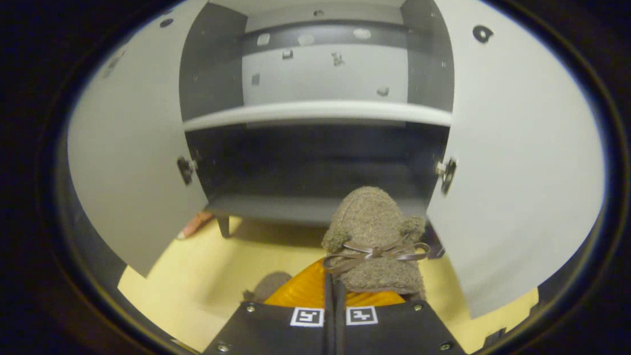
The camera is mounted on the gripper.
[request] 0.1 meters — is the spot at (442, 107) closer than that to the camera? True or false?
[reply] False
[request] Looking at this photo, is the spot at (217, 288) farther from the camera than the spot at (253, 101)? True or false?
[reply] False
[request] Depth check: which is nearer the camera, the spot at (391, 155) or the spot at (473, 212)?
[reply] The spot at (473, 212) is closer.
